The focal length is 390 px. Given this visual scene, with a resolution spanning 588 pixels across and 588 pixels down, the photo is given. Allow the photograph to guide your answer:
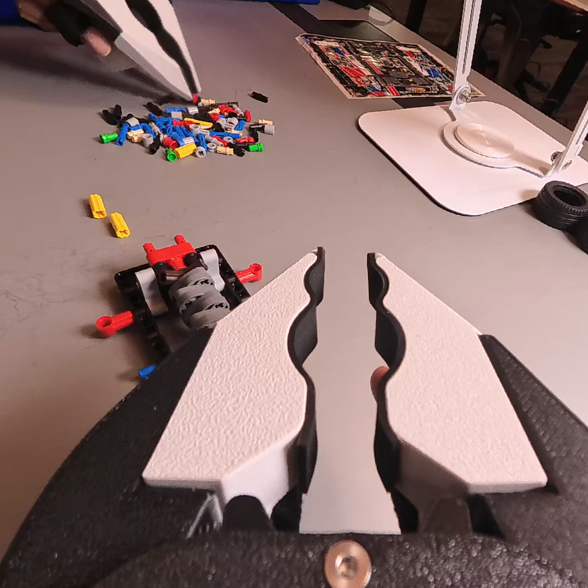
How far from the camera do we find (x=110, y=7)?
0.303m

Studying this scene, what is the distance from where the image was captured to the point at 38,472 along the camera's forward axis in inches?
6.73

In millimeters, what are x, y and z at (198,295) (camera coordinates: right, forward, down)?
(-42, 193, 1)

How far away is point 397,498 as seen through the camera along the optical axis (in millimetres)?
168

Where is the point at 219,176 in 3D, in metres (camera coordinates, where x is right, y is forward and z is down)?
(-0.052, 0.306, -0.088)

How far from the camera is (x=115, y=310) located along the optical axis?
0.222m

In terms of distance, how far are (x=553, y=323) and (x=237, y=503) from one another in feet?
0.839

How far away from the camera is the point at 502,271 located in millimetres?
269

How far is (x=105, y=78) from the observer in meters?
0.383

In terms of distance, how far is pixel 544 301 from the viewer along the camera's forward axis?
0.253m

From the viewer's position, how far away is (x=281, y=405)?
77mm

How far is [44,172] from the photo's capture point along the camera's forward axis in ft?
0.949

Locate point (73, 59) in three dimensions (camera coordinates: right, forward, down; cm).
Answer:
(-19.8, 39.9, -21.7)

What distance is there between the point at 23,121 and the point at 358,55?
15.07 inches
